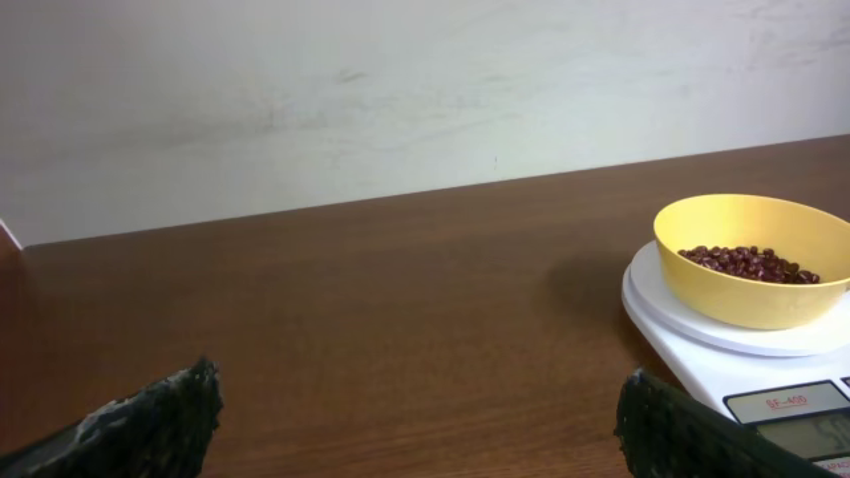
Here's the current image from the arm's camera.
Question: Give the straight-line distance between the scale seen at column 691, row 333 and the tool tip.
Answer: Roughly 10.6 inches

Question: How far away is the bowl seen at column 744, row 299 from the hand's fingertips?
Answer: Roughly 10.1 inches

